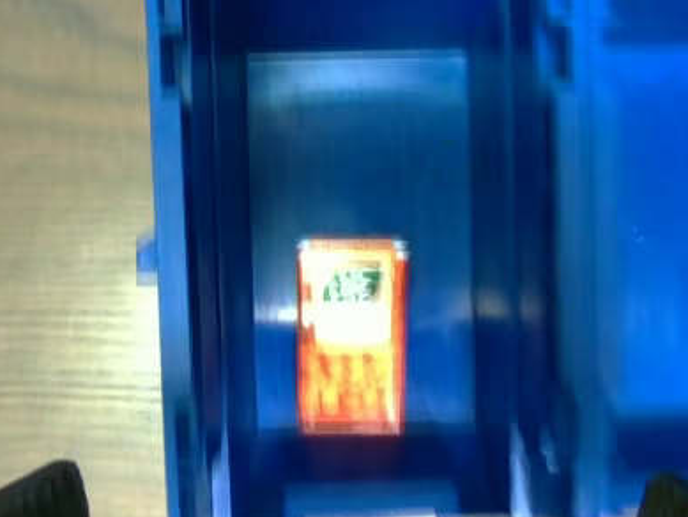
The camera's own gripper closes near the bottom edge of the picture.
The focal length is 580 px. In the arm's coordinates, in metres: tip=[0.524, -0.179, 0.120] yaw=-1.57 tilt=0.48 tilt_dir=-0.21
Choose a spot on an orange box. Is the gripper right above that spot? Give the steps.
Orange box: at (349, 335)
Where the gripper would land: (340, 412)
Offset right in the picture ≈ 0.002 m
Offset up in the picture ≈ 0.023 m
Picture right, in the arm's axes = (cos(yaw), sin(yaw)) = (cos(-1.57), sin(-1.57)) = (0.001, -1.000)
Picture up, in the arm's axes = (-sin(yaw), cos(yaw)) = (1.000, 0.001)
Move = offset right × picture right + offset up × picture up = 0.002 × (0.001, -1.000) + 0.023 × (1.000, 0.001) = (0.023, -0.002) m
New position = tip + move = (0.524, -0.179) + (0.023, -0.002) = (0.547, -0.181) m
Distance to move = √(0.023² + (-0.002)²) = 0.023 m
Lined up (within 0.02 m)? 0.023 ≥ 0.02, so no
